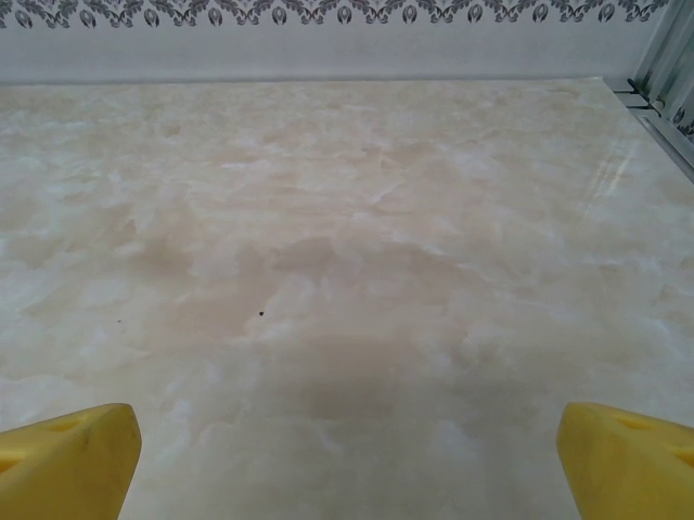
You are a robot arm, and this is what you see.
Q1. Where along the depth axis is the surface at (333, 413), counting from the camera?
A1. approx. 0.181 m

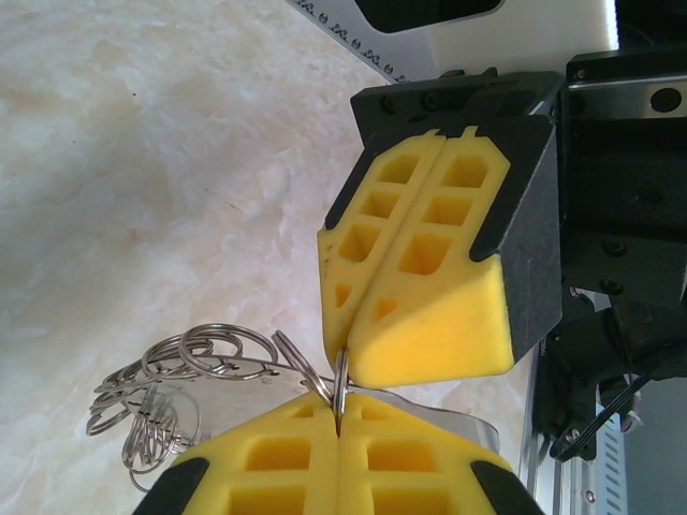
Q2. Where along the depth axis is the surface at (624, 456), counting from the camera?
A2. approx. 0.419 m

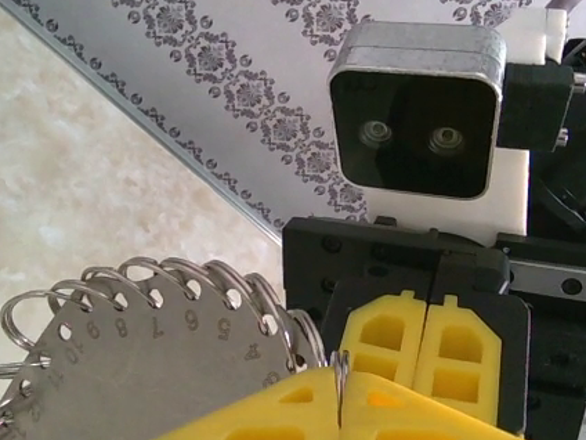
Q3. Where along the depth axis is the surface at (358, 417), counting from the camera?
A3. approx. 0.074 m

